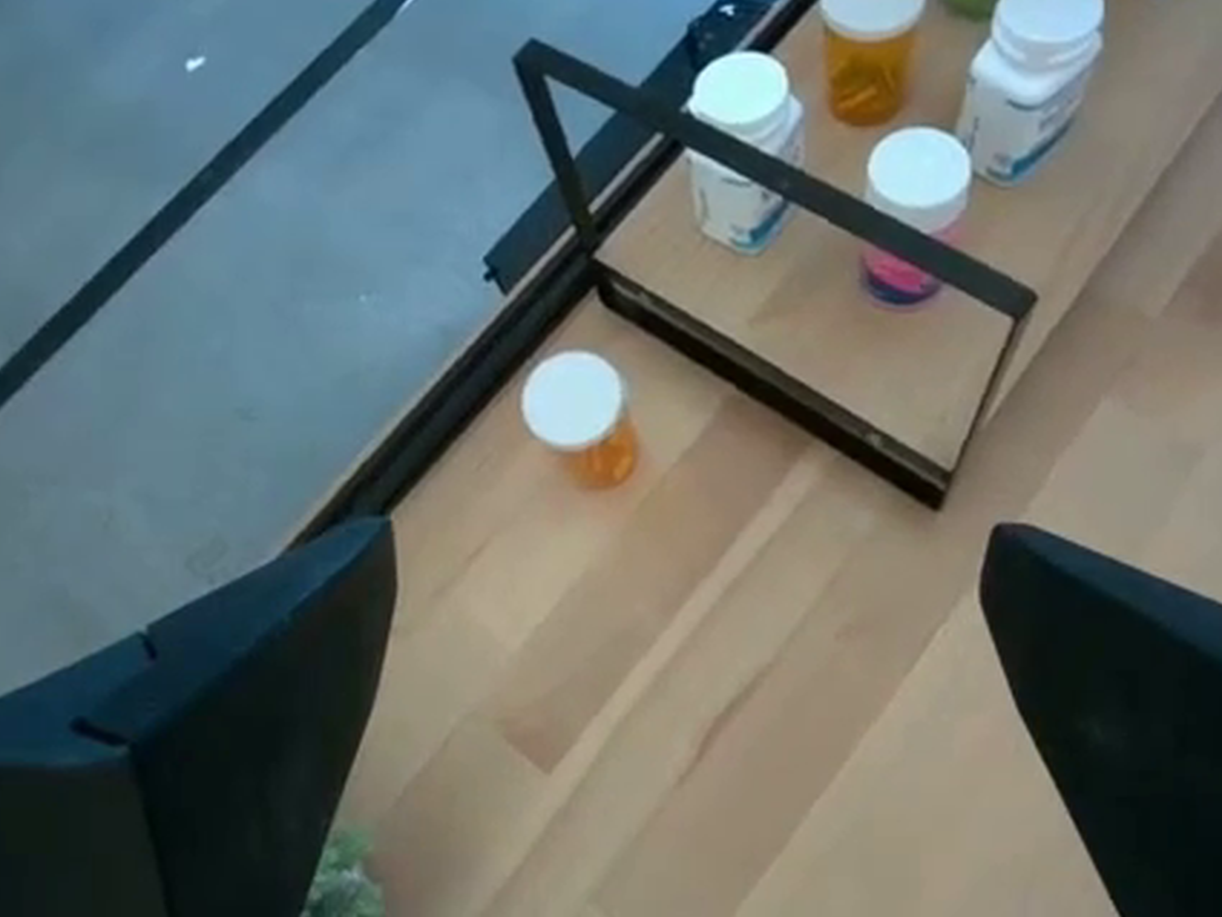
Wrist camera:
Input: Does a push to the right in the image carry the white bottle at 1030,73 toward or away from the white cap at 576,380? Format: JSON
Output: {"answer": "away from"}
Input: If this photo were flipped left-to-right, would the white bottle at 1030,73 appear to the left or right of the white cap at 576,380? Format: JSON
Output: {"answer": "left"}
